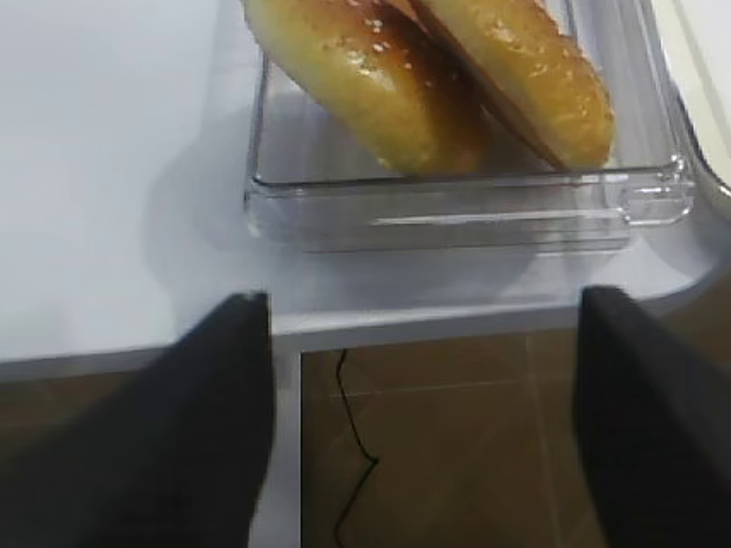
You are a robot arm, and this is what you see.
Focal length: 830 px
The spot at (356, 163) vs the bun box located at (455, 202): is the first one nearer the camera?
nope
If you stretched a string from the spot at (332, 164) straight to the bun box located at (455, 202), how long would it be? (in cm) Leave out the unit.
7.2
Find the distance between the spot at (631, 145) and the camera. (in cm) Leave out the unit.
29.6
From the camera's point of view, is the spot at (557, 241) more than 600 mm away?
nope
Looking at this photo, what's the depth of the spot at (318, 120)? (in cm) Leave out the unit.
33.3
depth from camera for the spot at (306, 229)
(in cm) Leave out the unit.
28.7
